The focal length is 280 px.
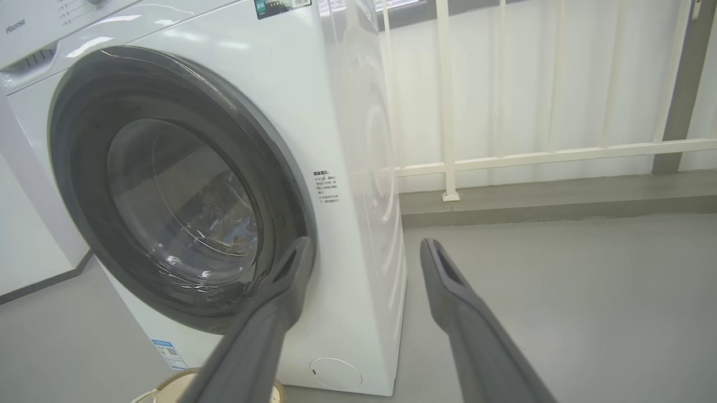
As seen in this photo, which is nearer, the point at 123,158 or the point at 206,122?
the point at 206,122

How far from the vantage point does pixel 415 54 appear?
1106 millimetres

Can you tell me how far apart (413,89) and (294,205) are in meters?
1.034

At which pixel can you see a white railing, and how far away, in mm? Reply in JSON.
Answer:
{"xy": [448, 162], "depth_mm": 1210}

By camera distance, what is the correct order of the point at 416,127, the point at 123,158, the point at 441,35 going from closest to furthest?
1. the point at 123,158
2. the point at 441,35
3. the point at 416,127

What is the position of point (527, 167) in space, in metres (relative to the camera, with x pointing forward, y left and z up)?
(1.232, -0.787, 0.258)

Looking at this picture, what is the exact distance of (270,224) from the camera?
0.381 metres

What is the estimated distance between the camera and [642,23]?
2.965 feet

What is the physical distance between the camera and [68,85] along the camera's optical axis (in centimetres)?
35.6

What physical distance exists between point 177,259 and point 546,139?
1.377 m

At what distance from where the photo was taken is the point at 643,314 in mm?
624

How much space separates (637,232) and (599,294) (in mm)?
412

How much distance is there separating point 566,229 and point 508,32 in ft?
2.563

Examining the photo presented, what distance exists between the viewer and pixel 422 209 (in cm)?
121.4

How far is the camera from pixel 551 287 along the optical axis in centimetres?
76.5

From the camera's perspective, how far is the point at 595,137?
3.590ft

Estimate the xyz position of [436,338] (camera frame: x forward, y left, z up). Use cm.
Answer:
(68.8, -20.3, -29.0)

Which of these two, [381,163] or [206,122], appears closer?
[206,122]
